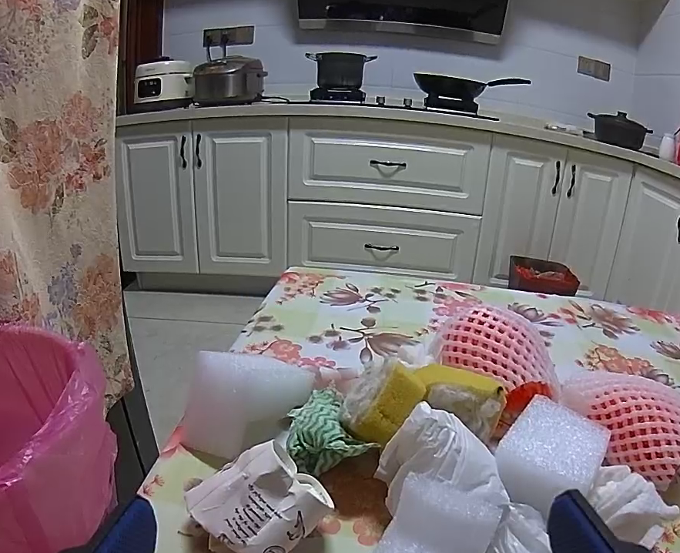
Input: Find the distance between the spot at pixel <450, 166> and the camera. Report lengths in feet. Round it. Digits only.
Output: 6
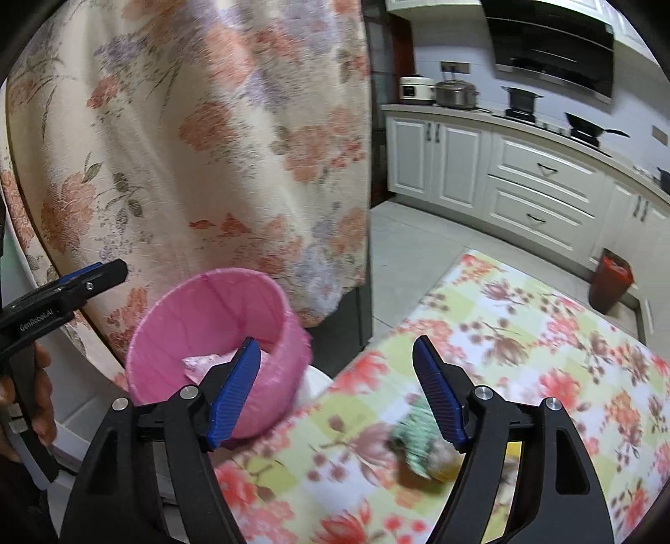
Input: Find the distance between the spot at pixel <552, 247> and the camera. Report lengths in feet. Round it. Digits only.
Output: 4
